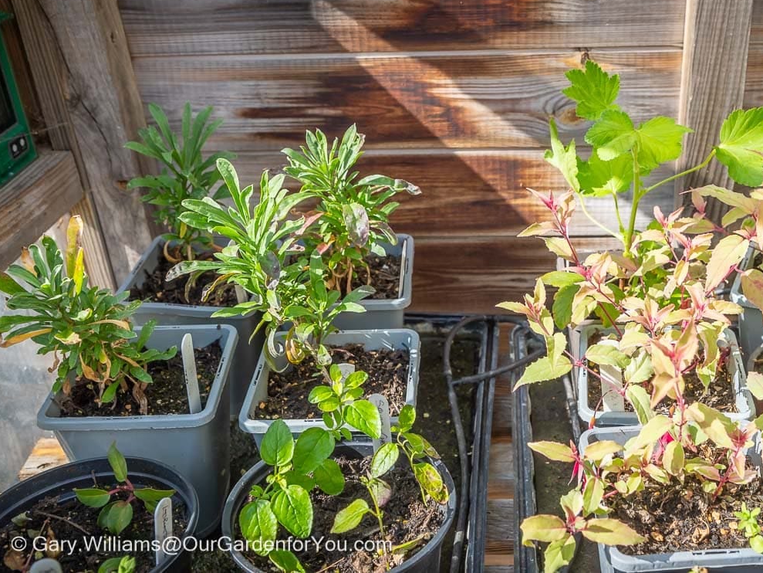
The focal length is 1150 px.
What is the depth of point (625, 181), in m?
0.68
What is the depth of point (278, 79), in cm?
79.9
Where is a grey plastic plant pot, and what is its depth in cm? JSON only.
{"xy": [342, 449], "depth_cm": 65.3}
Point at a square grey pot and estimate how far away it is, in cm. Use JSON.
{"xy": [165, 431], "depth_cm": 66.2}
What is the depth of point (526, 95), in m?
0.79
